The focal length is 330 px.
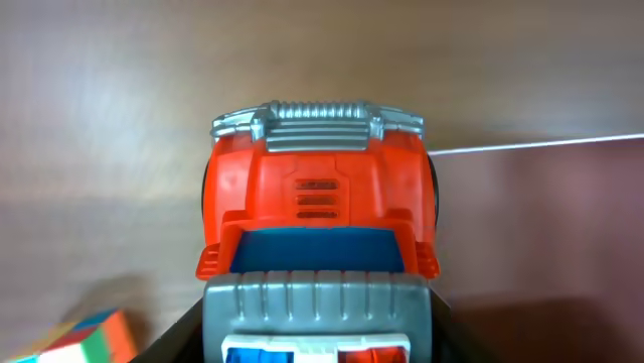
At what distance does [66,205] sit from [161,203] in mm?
68

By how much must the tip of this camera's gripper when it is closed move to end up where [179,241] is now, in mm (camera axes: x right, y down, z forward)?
(-106, 10, 148)

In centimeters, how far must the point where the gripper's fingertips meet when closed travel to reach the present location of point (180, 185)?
17.9

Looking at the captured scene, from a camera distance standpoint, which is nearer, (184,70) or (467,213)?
(184,70)

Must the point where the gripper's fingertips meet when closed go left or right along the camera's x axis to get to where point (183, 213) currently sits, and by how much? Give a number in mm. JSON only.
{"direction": "left", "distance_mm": 102}

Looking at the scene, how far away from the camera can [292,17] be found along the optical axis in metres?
0.232

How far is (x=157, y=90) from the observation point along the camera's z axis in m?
0.231

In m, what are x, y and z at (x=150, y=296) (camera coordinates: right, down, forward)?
(-0.130, 0.087, 0.246)

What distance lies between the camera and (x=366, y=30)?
23.6 cm

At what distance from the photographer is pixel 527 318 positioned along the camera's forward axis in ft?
0.874

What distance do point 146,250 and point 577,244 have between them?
339mm

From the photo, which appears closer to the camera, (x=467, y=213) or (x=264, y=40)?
(x=264, y=40)

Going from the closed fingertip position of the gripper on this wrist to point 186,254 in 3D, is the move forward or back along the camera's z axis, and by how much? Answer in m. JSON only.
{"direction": "forward", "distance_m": 0.149}

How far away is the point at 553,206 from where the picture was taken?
0.258m

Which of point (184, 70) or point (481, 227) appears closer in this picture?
point (184, 70)

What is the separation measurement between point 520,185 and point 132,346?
1.060 feet

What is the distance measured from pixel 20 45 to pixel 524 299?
0.421m

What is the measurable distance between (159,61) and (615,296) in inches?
15.95

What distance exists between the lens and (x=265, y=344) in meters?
0.058

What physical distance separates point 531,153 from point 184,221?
0.888 feet

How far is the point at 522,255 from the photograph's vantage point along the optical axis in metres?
0.261

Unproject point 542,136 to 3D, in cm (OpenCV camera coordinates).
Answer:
(17.2, -3.6, 25.2)

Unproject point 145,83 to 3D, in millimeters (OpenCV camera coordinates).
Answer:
(-126, -70, 230)

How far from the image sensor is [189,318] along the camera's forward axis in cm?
7.0

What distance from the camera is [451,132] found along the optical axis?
24.7 centimetres
